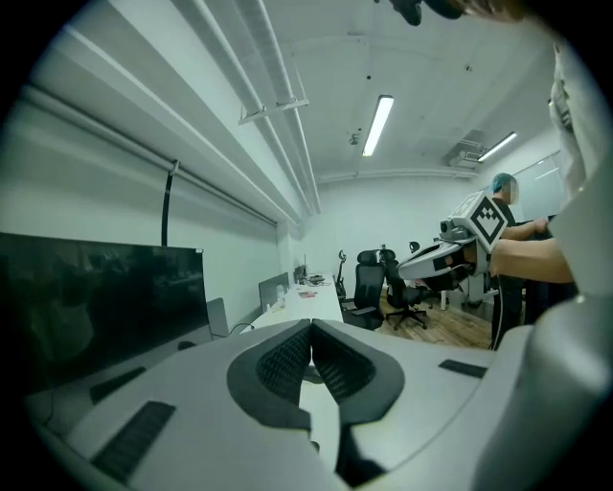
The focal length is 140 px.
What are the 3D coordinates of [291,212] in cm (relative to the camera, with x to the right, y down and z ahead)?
(-30.0, -60.9, 247.9)

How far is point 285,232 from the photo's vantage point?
2291mm

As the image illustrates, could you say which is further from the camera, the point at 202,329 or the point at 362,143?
the point at 362,143

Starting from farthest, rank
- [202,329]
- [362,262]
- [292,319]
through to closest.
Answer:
[362,262], [292,319], [202,329]

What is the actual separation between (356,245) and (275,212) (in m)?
1.878

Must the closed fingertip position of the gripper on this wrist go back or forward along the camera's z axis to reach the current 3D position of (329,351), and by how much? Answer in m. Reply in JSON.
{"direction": "back", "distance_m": 0.028}

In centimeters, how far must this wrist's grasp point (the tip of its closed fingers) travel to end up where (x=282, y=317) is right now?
97.5

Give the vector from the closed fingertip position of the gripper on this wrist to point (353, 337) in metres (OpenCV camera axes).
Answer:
(0.018, -0.001, -0.035)

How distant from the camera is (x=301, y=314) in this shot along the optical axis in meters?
1.004

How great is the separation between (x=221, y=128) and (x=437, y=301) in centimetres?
381.1

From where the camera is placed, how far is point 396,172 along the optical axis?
280.4 centimetres

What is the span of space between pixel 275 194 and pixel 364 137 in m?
2.081

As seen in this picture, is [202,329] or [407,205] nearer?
[202,329]

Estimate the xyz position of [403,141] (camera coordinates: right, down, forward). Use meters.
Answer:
(1.937, -2.164, 2.255)

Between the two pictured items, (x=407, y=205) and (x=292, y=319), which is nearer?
(x=292, y=319)

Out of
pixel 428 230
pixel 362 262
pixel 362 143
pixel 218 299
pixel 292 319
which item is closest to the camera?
pixel 218 299

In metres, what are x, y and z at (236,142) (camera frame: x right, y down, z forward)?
(-0.513, -0.741, 0.829)

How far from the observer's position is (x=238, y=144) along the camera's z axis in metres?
0.856

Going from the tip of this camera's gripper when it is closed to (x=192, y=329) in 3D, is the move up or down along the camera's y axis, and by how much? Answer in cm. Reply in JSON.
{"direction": "down", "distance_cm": 17.8}

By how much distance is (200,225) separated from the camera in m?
0.851

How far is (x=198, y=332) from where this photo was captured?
32.9 cm

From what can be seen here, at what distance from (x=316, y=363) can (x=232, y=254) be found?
4.103 feet

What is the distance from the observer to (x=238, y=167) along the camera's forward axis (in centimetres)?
107.7

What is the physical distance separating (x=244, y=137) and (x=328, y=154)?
221.9 cm

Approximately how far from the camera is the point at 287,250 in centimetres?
226.3

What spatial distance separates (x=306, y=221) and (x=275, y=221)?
1057mm

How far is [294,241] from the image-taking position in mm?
2647
